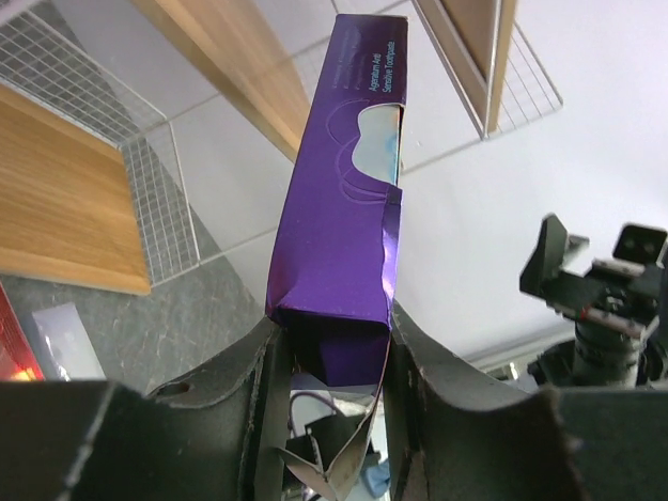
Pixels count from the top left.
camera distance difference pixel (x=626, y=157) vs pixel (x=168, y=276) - 166 millimetres
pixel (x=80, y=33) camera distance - 559 millimetres
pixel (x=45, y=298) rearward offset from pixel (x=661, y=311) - 53 millimetres
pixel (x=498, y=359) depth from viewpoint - 880 millimetres
